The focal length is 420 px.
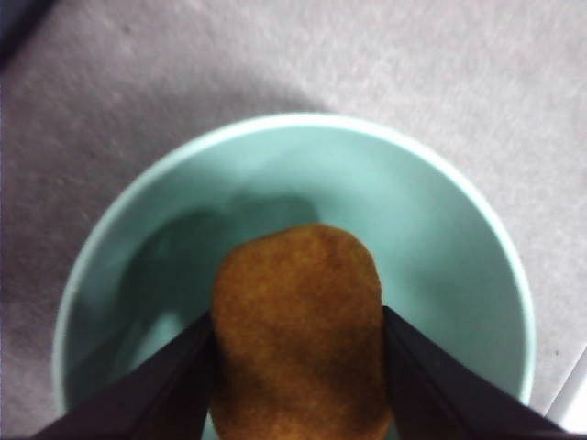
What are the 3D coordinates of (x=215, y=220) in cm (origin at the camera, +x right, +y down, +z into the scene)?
(-3.0, 0.0, 14.7)

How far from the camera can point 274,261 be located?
0.109m

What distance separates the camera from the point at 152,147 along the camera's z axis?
15.4 cm

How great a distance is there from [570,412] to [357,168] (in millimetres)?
150

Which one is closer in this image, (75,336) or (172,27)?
(75,336)

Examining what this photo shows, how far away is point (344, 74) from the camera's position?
0.543 feet

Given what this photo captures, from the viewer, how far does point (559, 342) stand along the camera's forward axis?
178mm

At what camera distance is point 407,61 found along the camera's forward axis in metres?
0.170

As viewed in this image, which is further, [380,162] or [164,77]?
[164,77]

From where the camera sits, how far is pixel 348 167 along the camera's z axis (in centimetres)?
13.0

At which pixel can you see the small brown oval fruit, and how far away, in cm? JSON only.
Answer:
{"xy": [297, 345], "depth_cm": 9.7}

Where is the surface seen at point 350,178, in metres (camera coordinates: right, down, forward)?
(0.017, -0.014, 0.136)

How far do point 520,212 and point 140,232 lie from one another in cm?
15.0

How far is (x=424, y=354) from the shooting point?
0.302 ft

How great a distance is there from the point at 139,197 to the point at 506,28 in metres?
0.164

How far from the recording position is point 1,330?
0.146 metres

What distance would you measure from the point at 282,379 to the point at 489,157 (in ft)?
0.428
